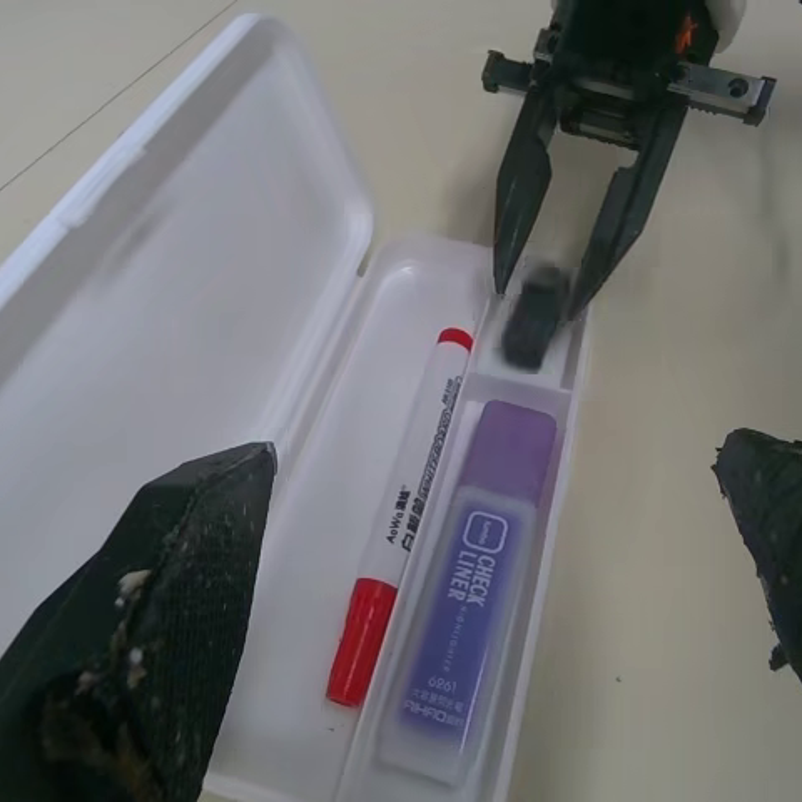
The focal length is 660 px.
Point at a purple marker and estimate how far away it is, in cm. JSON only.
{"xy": [431, 736], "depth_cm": 16.6}
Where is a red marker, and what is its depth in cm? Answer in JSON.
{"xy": [401, 508], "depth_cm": 19.1}
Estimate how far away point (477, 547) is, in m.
0.185
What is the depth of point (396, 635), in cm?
17.8
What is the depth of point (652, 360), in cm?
24.0
